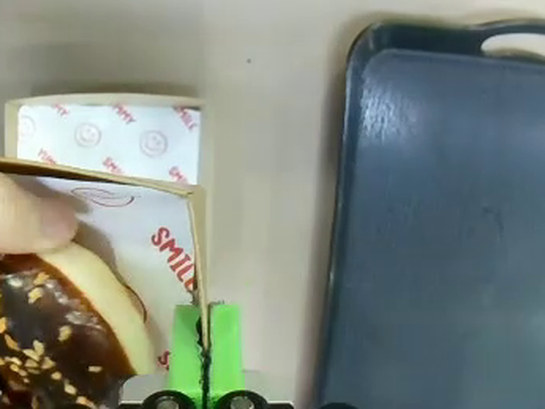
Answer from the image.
How far apart are the surface at (124, 300) and the surface at (490, 112) in real space, point to point?
a: 1.410 metres b: 0.328 metres c: 0.680 metres
b: 0.328 metres
What's the depth of the surface at (120, 341) in this frame?
a: 0.309 metres b: 0.154 metres
b: 0.154 metres
What's the camera's distance to the surface at (124, 300)?
a: 0.154 metres b: 0.723 metres c: 0.334 metres d: 1.565 metres
a: 0.154 metres
Would you say the surface at (490, 112) lies more than 0.97 metres from where the camera is?
a: No b: Yes
a: No
does the camera sit more than 0.19 metres from the surface at (441, 190)
a: No b: Yes
b: Yes
From this vantage point, how far off is the surface at (272, 56)?
a: 0.793 metres b: 0.170 metres c: 0.367 metres d: 1.716 metres
c: 0.367 metres
How much distance separates the camera from the surface at (409, 122)?
a: 0.389 metres b: 0.215 metres
a: 0.389 metres
